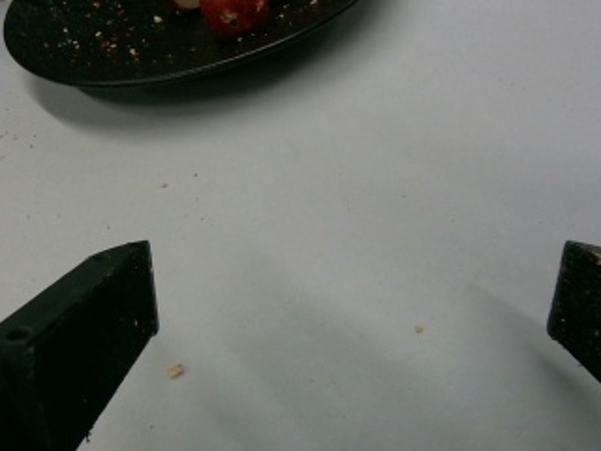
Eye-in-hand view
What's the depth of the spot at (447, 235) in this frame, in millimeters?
Maybe 125mm.
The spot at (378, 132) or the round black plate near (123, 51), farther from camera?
The round black plate near (123, 51) sits farther back.
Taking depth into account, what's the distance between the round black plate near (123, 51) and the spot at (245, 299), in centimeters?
About 14.5cm, straight-line.
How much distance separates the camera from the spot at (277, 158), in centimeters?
15.7cm.
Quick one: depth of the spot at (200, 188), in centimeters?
15.5cm from the camera.
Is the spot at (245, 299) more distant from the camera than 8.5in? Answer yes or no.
no
